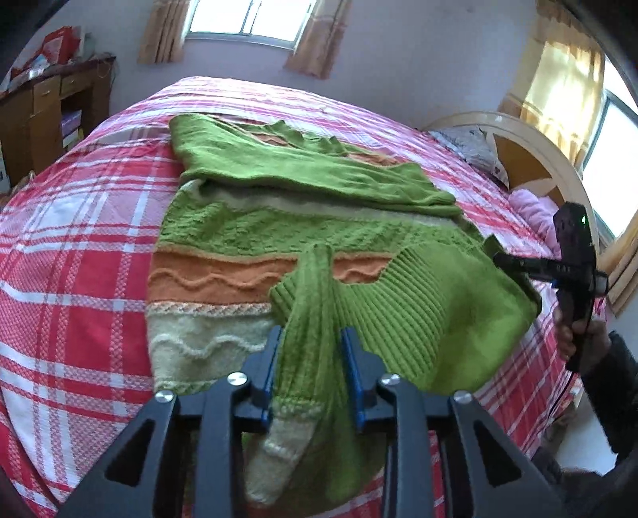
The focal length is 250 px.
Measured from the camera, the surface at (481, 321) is 17.0 centimeters away.
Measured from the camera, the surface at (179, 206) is 14.0 centimeters away.
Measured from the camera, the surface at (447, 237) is 26.0 centimeters away.
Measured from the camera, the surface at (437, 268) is 16.4 centimeters away.
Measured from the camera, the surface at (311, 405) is 8.1 centimeters away.
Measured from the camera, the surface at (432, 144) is 105.8 centimeters away.
